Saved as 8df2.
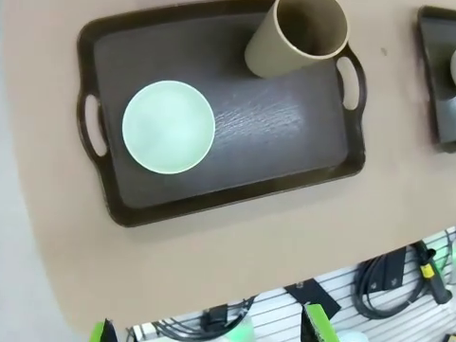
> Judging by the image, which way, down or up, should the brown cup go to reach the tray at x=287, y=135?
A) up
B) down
B
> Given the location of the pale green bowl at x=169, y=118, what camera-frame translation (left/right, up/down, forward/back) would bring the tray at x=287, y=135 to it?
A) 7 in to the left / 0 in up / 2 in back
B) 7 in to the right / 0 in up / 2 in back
A
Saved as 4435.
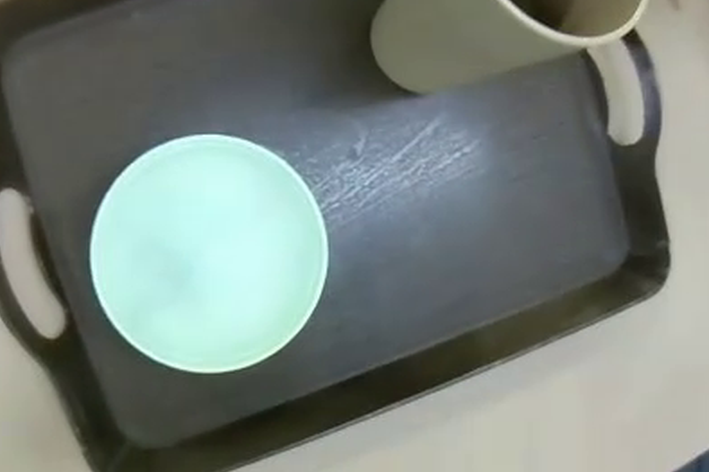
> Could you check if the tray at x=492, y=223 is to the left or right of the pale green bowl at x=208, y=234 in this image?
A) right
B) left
A
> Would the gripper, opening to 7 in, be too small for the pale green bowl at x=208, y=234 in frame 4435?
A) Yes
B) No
B
